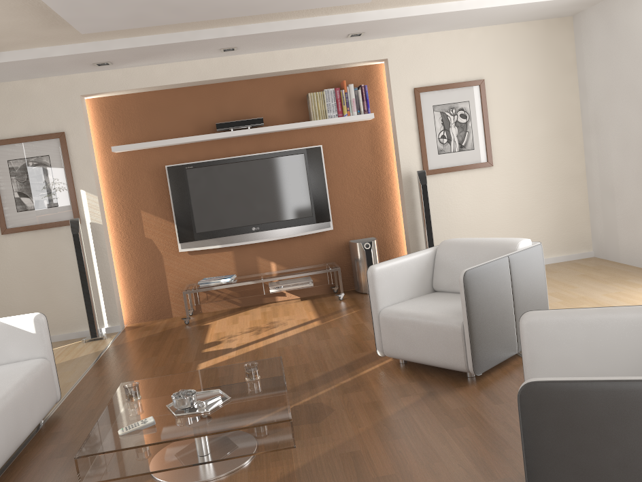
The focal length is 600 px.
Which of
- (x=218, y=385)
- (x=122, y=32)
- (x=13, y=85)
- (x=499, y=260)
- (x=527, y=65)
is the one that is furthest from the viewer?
(x=527, y=65)

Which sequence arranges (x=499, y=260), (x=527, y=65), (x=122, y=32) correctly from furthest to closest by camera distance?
(x=527, y=65)
(x=122, y=32)
(x=499, y=260)

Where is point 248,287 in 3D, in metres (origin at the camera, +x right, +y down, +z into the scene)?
(-0.76, 0.49, 6.33)

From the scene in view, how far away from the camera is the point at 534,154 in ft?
20.6

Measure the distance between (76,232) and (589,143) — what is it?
5.16 m

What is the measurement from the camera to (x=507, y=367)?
3.63 metres

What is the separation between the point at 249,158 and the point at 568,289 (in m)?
3.25

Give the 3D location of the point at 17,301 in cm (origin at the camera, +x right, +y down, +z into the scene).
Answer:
(-294, 58, 584)

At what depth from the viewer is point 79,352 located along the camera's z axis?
537 cm

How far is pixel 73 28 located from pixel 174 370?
2644 mm

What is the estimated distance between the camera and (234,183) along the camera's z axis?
611 cm

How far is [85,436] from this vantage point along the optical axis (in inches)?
136

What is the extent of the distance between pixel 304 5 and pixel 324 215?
2.36 metres

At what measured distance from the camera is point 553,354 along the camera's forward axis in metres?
2.35

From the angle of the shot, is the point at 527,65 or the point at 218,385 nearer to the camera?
the point at 218,385

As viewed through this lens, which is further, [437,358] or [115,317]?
[115,317]

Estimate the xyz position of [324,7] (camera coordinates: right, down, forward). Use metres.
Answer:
(0.02, -1.88, 4.84)

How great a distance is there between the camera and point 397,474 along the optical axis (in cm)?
258

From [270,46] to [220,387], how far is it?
143 inches

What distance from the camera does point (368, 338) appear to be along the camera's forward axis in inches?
182

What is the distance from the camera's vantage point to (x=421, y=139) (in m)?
6.10

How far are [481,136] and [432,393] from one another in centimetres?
355
